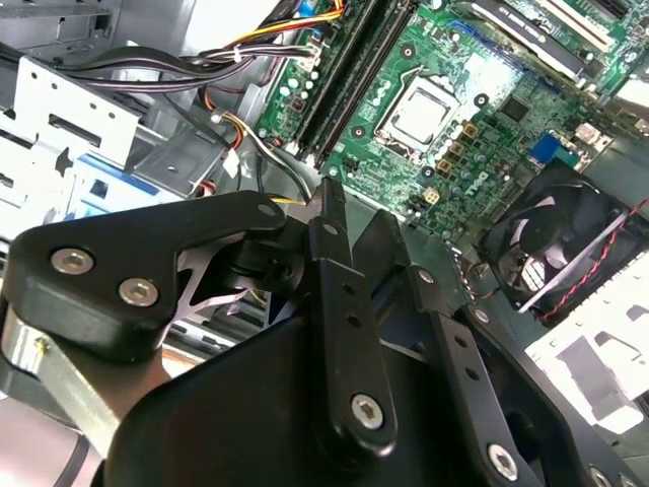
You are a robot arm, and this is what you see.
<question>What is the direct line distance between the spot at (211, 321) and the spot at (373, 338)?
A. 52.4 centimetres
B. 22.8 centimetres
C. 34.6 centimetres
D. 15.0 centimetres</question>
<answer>B</answer>
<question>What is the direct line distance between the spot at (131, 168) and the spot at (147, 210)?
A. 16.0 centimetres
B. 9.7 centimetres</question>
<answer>A</answer>
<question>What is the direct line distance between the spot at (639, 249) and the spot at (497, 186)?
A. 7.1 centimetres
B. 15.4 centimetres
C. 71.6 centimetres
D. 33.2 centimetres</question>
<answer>B</answer>
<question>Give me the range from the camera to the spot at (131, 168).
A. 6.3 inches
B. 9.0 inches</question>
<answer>B</answer>
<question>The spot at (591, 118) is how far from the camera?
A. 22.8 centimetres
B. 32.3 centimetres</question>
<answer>B</answer>
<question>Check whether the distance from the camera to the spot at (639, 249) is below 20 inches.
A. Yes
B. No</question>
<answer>A</answer>
